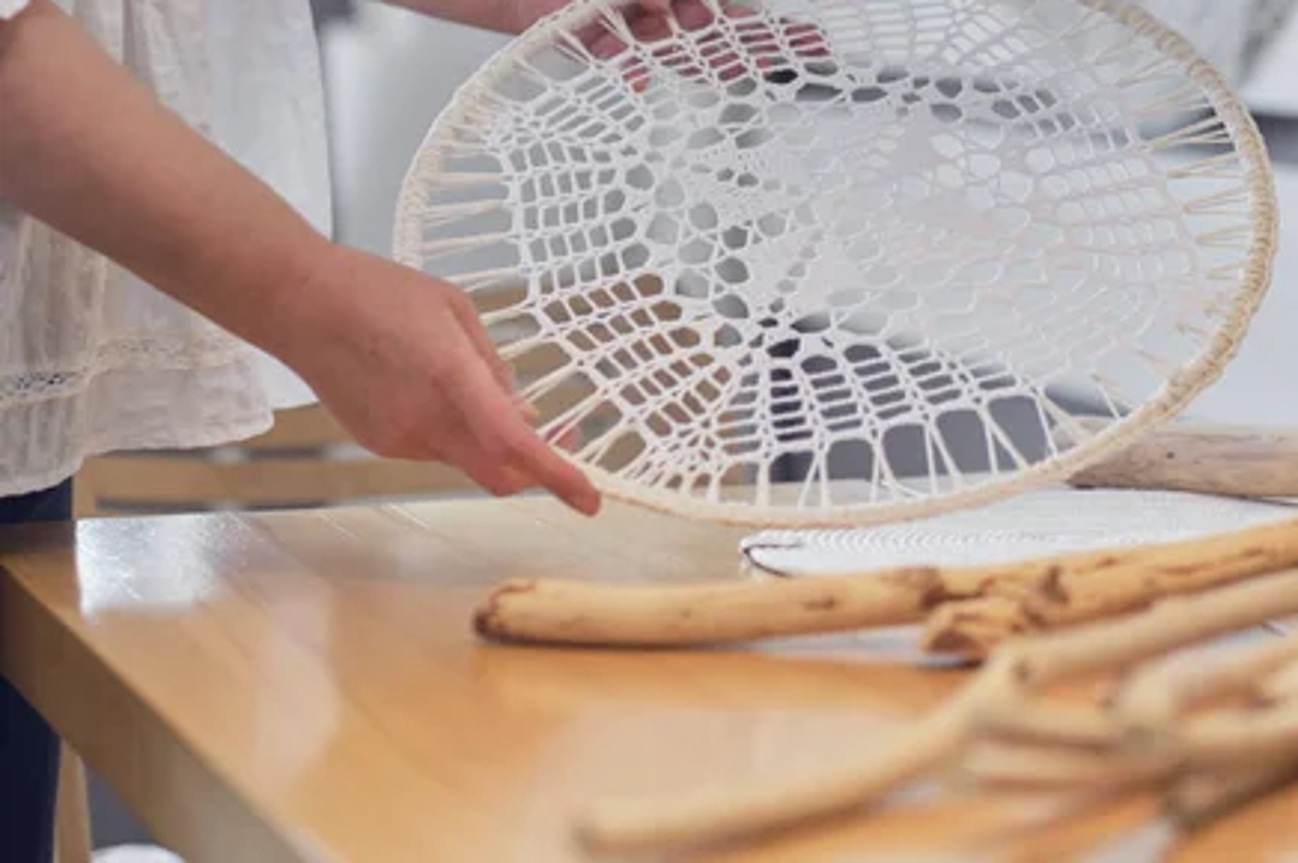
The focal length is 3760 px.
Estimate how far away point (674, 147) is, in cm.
183.2
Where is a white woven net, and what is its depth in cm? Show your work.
Location: (849, 230)
Opposite edges: (397, 242), (1272, 218)
Apparent size = sqrt((1272 - 397)**2 + (242 - 218)**2) = 875 px
Physical size ~ 42.8 cm
Distance from the camera = focal length * physical size / apparent size = 3760 * 42.8 / 875 = 183.9 cm
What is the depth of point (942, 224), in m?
1.836
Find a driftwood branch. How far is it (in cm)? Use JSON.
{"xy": [1028, 581], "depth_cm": 143.9}
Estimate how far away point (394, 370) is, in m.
1.519
